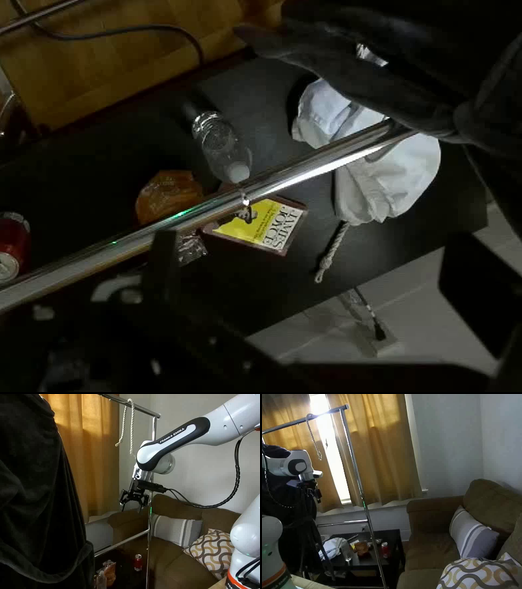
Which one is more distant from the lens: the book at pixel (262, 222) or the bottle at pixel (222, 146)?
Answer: the book
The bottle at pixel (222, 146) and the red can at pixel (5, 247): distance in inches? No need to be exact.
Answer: approximately 14 inches
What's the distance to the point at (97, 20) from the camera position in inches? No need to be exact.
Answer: approximately 43 inches
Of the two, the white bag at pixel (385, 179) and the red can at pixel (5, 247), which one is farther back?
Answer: the white bag
